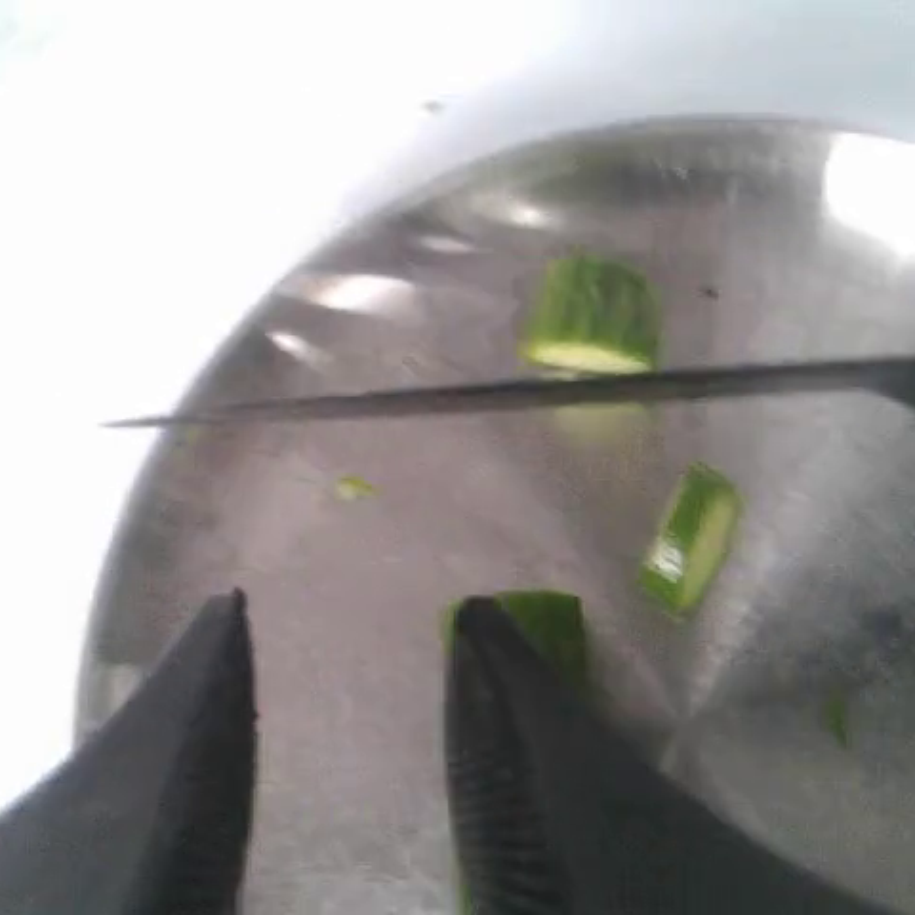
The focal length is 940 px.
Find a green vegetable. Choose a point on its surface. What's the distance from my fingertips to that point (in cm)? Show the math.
Where the fingertips would meet: pixel (350, 665), depth: about 12.0 cm
Green vegetable: pixel (681, 563), depth: about 19.8 cm
Ahead = object depth - fingertip depth = 19.8 - 12.0 = 7.8 cm
Right of the fingertips: about 7.0 cm
Down from the fingertips: about -0.1 cm
Straight-line distance = sqrt(ahead^2 + right^2 + down^2) = sqrt(7.8^2 + 7.0^2 + (-0.1)^2) = 10.5 cm
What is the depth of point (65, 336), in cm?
26.7
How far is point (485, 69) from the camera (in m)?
0.25
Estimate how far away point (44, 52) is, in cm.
30.5
